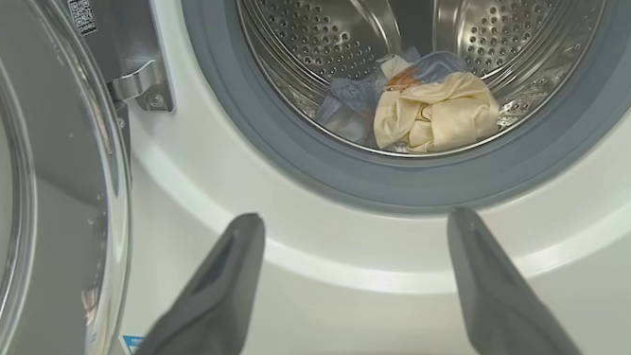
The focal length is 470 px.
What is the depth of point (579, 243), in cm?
38.3
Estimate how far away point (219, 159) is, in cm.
35.8
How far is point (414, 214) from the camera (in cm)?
38.8
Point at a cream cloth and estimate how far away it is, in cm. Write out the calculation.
Pixel: (433, 115)
Edges: (373, 130), (495, 101)
Size in the image = sqrt((495 - 373)**2 + (130 - 101)**2) = 125 px
Actual size ~ 11.6 cm
Distance from the camera = focal length * actual size / size in the image = 470 * 11.6 / 125 = 43.6 cm
